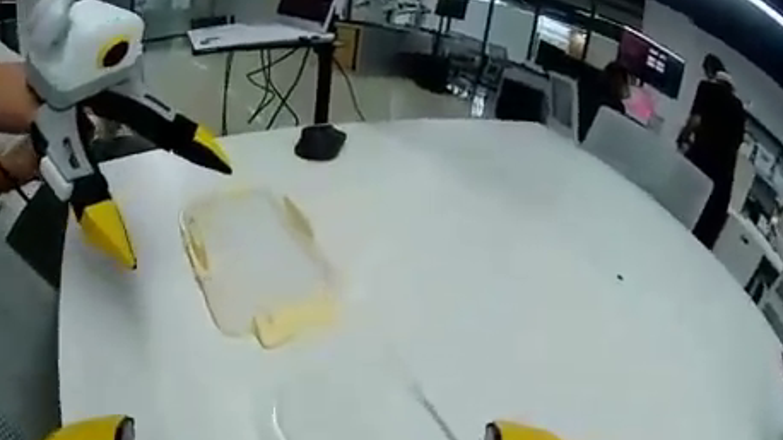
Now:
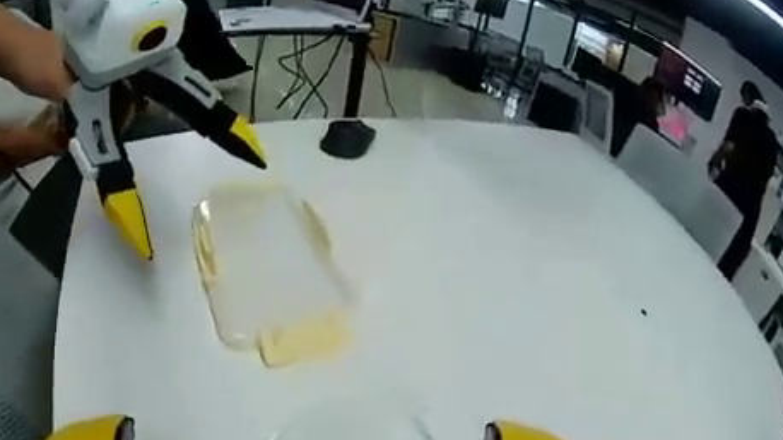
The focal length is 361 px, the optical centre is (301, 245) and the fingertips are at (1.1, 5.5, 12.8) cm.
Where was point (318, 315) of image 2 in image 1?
[308, 300]
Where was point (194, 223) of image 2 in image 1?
[181, 223]
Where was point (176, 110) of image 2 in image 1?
[138, 128]
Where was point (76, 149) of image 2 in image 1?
[48, 167]
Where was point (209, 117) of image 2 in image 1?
[171, 130]
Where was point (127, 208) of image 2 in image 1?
[106, 218]
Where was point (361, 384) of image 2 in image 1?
[355, 357]
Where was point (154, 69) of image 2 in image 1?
[116, 88]
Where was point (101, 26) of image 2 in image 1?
[66, 45]
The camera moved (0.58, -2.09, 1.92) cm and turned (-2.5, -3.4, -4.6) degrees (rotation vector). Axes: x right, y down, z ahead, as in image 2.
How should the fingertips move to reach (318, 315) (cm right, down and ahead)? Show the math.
Match in image 1: (308, 300)
Lens distortion: small
With the camera's turn undone = (308, 300) rotated by (2.5, 3.4, 4.6) degrees = (326, 285)
Shift in y = 285 − 315 = -30 px
Pixels from centre = 285 − 245 = 40 px
Depth = (focal length × move down − pixels from centre × move ahead) ÷ shift = (361 × (-2.09) − 40 × 1.92) ÷ (-30) = (-754.49 − 76.8) ÷ (-30) = -831.29 ÷ (-30) = 27.7 cm
Right of the camera = (x − centre x) × depth ÷ focal length = (318 − 301) × 27.7 ÷ 361 = 1.3 cm
Down from the camera = (y − centre y) × depth ÷ focal length = (315 − 245) × 27.7 ÷ 361 = 5.4 cm
Offset = (right, down, depth) − fingertips = (1.3, 5.4, 27.7) − (1.1, 5.5, 12.8) = (0.2, -0.1, 14.9) cm
Between the fingers? no
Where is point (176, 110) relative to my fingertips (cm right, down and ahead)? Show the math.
Match in image 1: (138, 128)
Lens distortion: too large to triangulate
Depth by eye ≈ 26.1 cm
Right of the camera ≈ -9.9 cm
Down from the camera ≈ -10.8 cm
Offset = (right, down, depth) − fingertips = (-9.9, -10.8, 26.1) − (1.1, 5.5, 12.8) = (-11.0, -16.3, 13.3) cm
Between the fingers? no
